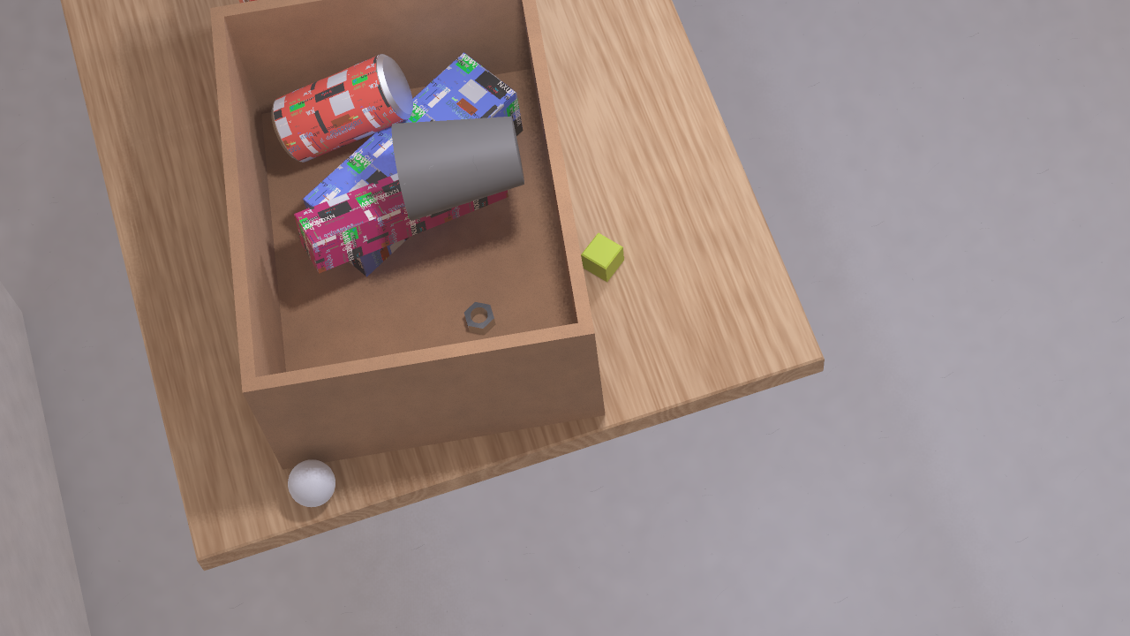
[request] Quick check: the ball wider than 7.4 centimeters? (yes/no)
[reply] No
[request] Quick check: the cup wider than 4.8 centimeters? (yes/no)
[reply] Yes
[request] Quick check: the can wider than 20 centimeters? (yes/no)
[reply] No
